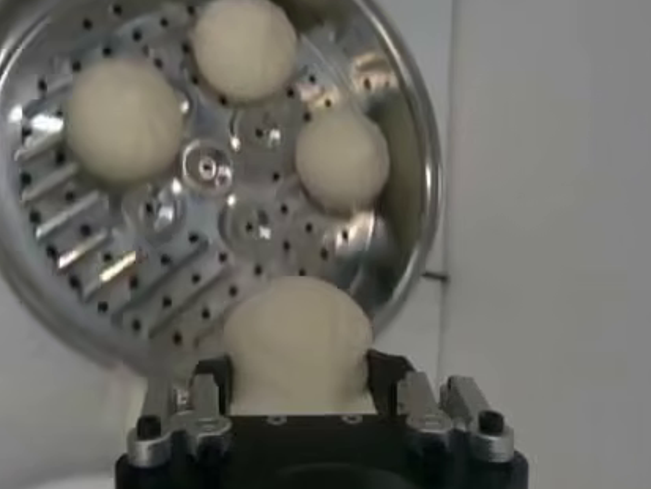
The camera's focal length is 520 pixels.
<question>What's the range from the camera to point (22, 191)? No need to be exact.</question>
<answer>approx. 0.30 m</answer>
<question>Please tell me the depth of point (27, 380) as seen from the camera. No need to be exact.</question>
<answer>approx. 0.41 m</answer>
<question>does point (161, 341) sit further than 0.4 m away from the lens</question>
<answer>no</answer>
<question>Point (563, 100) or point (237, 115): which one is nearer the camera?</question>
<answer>point (237, 115)</answer>
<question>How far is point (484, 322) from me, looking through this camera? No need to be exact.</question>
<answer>approx. 0.57 m</answer>
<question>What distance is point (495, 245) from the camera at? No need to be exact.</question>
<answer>approx. 0.59 m</answer>
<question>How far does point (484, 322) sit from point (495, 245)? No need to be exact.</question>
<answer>approx. 0.09 m</answer>
